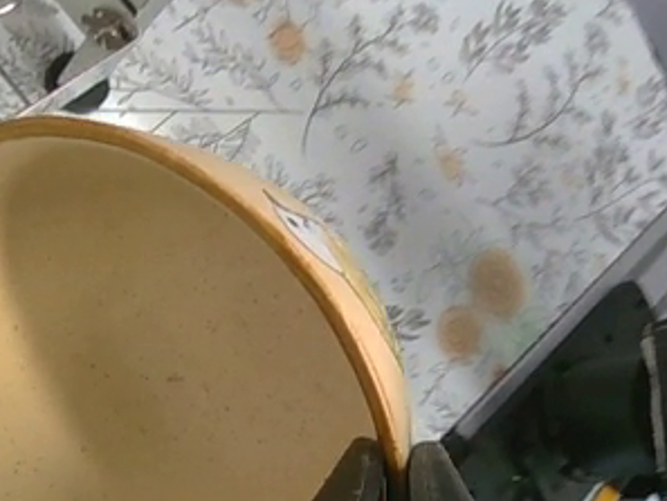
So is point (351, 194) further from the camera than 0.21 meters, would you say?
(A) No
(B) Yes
B
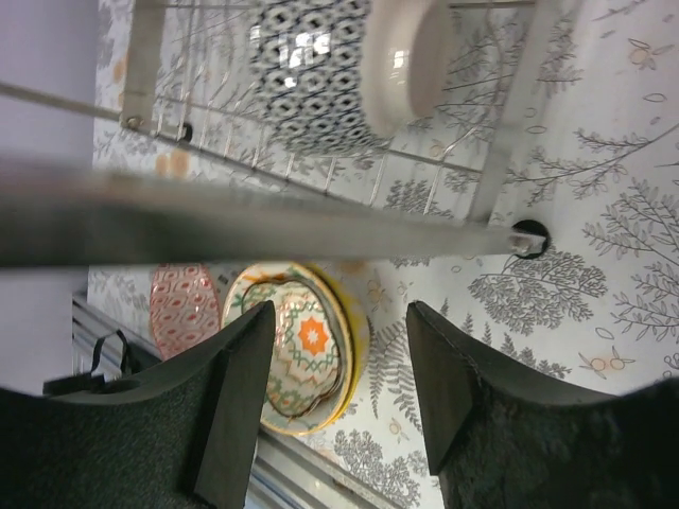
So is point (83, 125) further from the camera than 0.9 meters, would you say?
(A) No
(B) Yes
A
